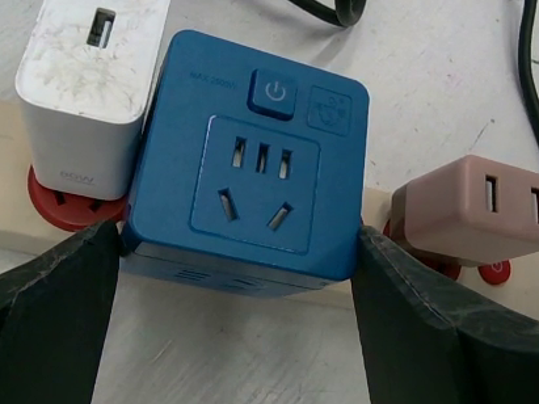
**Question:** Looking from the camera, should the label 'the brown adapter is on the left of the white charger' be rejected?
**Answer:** yes

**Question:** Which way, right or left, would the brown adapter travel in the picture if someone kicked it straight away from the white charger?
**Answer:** right

